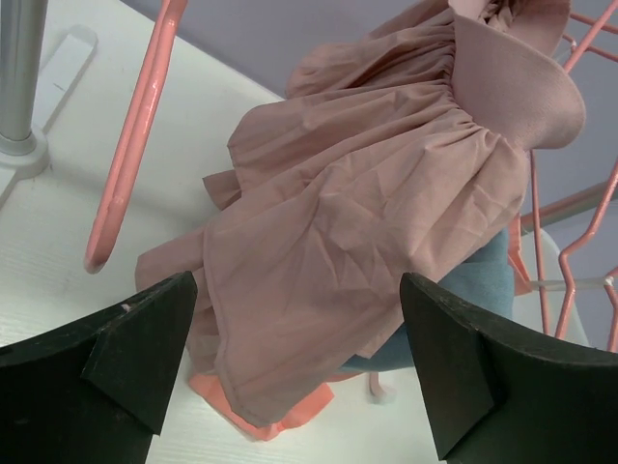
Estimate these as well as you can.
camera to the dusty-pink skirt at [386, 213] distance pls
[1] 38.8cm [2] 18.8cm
2
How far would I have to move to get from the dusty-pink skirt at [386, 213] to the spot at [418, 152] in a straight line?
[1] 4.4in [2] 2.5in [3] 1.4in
3
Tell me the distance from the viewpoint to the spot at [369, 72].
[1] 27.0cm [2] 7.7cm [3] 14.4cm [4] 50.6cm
1
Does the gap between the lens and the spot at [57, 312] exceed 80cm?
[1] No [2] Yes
1
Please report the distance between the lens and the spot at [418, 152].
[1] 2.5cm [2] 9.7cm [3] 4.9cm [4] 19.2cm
4
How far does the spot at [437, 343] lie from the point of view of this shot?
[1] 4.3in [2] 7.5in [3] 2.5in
1
